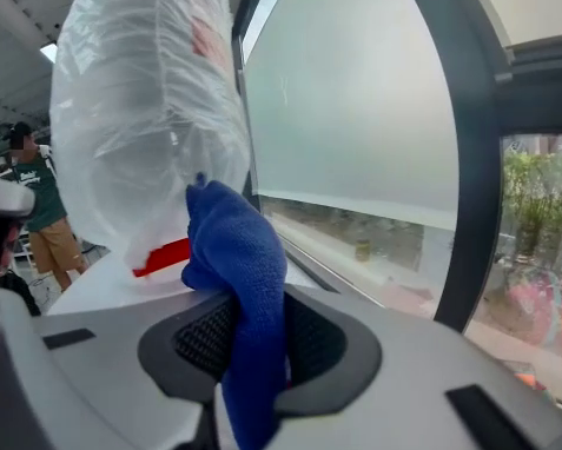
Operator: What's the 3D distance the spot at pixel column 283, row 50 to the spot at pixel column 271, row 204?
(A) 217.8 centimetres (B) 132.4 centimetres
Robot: (B)
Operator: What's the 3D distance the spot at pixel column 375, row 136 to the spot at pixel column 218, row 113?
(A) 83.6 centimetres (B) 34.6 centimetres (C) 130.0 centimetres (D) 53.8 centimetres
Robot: (D)
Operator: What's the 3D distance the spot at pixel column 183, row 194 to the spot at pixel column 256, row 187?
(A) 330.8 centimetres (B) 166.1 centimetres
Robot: (B)
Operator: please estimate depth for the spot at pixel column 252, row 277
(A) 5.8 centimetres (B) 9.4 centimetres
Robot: (B)
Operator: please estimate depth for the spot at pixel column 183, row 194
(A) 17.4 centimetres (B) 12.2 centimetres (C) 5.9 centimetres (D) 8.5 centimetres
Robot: (B)
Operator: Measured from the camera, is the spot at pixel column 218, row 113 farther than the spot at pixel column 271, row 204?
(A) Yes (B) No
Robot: (B)
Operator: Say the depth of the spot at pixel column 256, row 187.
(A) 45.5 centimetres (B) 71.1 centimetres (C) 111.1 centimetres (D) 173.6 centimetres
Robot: (D)
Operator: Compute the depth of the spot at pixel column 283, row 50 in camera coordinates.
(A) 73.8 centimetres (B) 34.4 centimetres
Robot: (A)
